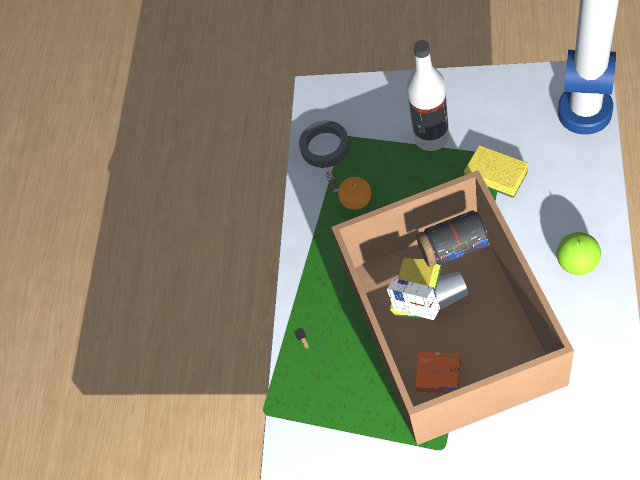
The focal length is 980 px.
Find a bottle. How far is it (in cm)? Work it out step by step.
Location: (427, 101)
Endpoints: (408, 97), (445, 93)
Apparent span = √((445 − 408)² + (97 − 93)²) = 37 px
True span ≈ 7.6 cm
Distance = focal length × true span ÷ apparent span = 980 × 7.6 ÷ 37 = 201.3 cm
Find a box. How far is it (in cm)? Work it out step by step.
Location: (437, 372)
Endpoints: (416, 371), (459, 374)
Apparent span = √((459 − 416)² + (374 − 371)²) = 43 px
True span ≈ 8.0 cm
Distance = focal length × true span ÷ apparent span = 980 × 8.0 ÷ 43 = 182.3 cm
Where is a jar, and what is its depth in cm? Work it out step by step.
Location: (452, 238)
Endpoints: (421, 250), (484, 226)
Apparent span = √((484 − 421)² + (250 − 226)²) = 67 px
True span ≈ 12.4 cm
Distance = focal length × true span ÷ apparent span = 980 × 12.4 ÷ 67 = 181.4 cm
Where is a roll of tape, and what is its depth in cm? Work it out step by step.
Location: (328, 158)
Endpoints: (301, 152), (347, 136)
Apparent span = √((347 − 301)² + (152 − 136)²) = 49 px
True span ≈ 10.6 cm
Distance = focal length × true span ÷ apparent span = 980 × 10.6 ÷ 49 = 212.0 cm
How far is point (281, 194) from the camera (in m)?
2.981
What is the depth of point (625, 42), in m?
3.043
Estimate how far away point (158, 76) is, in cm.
328.6
